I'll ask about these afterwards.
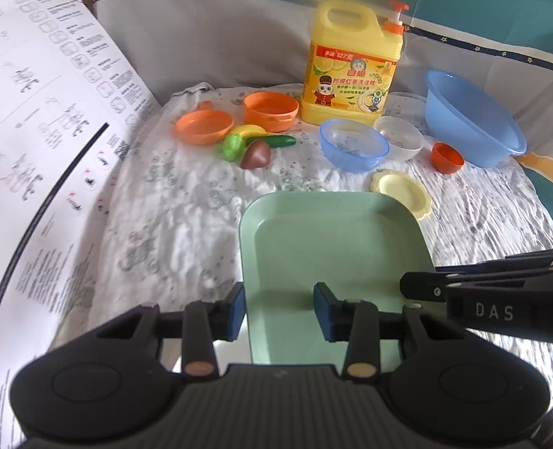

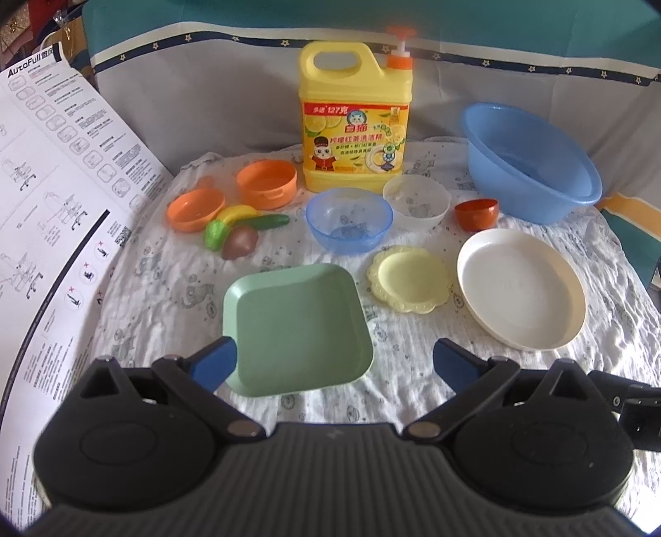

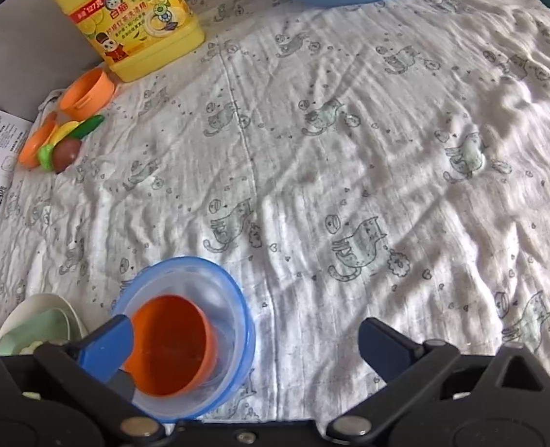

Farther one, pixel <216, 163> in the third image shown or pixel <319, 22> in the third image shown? pixel <319, 22> in the third image shown
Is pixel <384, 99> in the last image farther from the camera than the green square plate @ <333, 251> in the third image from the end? yes
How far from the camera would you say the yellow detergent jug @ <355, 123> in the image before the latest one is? about 37 centimeters
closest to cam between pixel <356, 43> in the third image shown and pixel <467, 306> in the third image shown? pixel <467, 306> in the third image shown
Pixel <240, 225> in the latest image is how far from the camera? about 28 centimeters
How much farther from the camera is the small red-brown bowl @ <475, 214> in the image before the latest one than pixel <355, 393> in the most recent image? 19 centimeters
